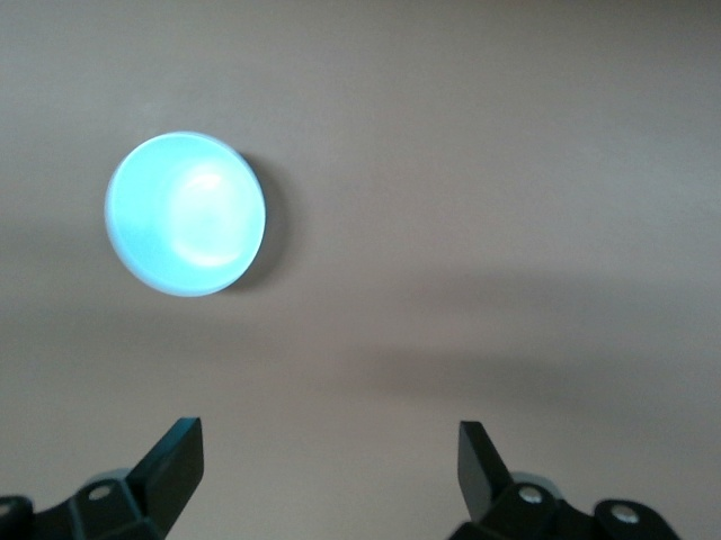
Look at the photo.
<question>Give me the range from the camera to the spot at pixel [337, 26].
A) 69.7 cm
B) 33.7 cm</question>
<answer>B</answer>
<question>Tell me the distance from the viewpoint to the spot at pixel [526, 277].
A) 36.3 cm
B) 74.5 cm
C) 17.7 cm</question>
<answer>A</answer>
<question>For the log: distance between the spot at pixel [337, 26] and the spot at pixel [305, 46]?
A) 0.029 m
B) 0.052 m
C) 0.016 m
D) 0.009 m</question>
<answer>A</answer>
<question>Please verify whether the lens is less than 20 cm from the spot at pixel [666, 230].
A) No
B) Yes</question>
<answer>A</answer>
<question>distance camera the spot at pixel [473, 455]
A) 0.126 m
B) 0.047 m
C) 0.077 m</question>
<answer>A</answer>
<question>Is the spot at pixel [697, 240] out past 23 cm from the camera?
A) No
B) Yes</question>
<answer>B</answer>
